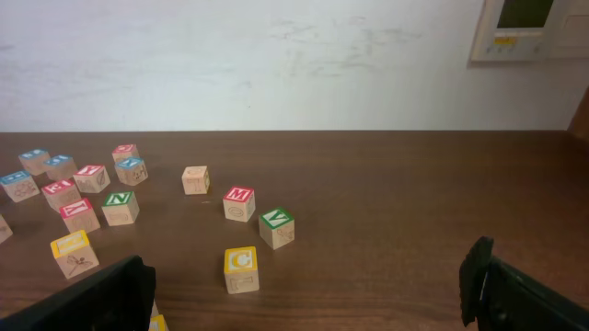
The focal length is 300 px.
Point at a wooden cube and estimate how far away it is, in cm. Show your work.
Location: (242, 280)
Endpoints: (238, 249), (243, 291)
Size in pixels = √((243 - 238)² + (291 - 249)²) = 42 px
Real size ≈ 4.0 cm
Distance from the camera = focal length × real size / size in pixels = 300 × 4.0 / 42 = 28.6 cm
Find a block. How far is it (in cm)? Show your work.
Location: (240, 199)
Endpoints: (238, 187), (238, 220)
Size in pixels = 220 - 187 = 33 px
Real size ≈ 4.2 cm
Distance from the camera = focal length × real size / size in pixels = 300 × 4.2 / 33 = 38.2 cm
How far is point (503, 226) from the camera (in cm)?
36.6
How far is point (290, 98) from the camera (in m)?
0.59
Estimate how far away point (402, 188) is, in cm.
44.1
